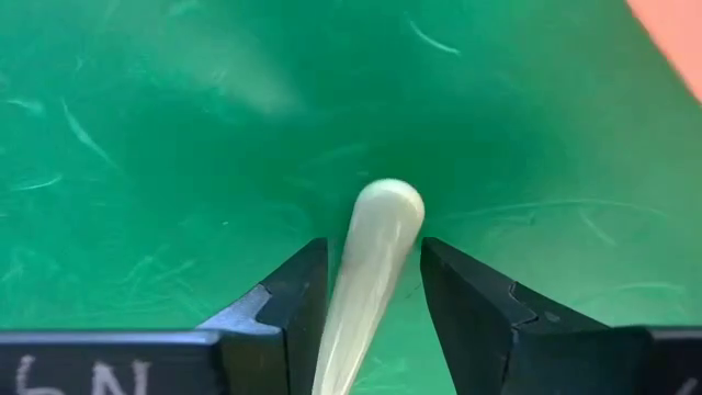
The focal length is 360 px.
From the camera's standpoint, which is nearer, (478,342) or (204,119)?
(478,342)

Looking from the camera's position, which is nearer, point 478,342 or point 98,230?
point 478,342

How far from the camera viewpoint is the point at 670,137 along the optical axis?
0.109m

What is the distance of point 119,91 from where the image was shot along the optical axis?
0.363ft

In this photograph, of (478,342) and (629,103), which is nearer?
(478,342)

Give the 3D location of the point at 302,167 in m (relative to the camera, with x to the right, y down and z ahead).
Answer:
(-0.015, -0.010, 0.116)

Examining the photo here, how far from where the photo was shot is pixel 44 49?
107 millimetres

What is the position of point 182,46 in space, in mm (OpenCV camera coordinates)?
(-50, -45, 106)

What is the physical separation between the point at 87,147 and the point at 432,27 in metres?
0.115

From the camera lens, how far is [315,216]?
121 millimetres

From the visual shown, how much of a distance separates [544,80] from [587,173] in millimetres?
34

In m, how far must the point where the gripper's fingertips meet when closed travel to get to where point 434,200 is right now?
0.026

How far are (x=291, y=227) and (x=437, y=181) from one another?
51 mm

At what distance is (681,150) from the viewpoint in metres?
0.110

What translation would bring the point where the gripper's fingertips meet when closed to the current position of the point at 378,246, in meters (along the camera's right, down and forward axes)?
(-0.001, -0.003, 0.007)

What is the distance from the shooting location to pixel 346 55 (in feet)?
0.344

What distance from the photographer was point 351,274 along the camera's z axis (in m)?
0.120

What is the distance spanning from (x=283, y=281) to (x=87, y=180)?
0.297 ft

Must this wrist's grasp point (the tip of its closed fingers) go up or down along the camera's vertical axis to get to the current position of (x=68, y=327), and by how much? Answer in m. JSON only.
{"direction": "down", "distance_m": 0.032}

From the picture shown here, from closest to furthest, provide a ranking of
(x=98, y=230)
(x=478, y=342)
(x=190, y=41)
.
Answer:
(x=478, y=342)
(x=190, y=41)
(x=98, y=230)

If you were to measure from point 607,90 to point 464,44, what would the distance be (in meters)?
0.045

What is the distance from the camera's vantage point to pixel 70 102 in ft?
0.368

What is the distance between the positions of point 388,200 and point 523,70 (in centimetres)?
5.5

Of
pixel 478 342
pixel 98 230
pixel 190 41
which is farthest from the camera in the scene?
pixel 98 230

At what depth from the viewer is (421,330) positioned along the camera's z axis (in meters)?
0.135

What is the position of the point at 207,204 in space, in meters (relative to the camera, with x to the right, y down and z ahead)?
(-0.048, 0.002, 0.122)

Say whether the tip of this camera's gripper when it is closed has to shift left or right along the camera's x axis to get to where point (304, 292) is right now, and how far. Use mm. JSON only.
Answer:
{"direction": "left", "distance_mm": 20}
